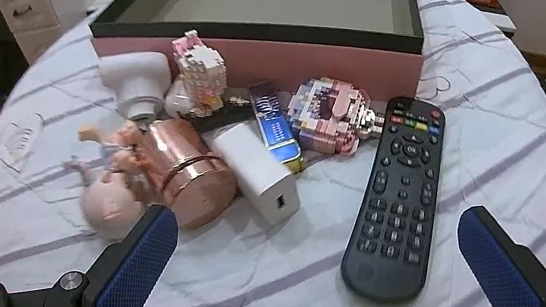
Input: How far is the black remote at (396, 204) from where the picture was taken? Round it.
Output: approximately 18 centimeters
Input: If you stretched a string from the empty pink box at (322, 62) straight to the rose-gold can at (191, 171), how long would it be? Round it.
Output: approximately 12 centimeters
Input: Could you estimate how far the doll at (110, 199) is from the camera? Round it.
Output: approximately 16 centimeters
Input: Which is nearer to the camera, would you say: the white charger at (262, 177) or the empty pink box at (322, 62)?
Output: the white charger
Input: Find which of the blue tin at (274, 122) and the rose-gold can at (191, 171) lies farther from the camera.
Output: the blue tin
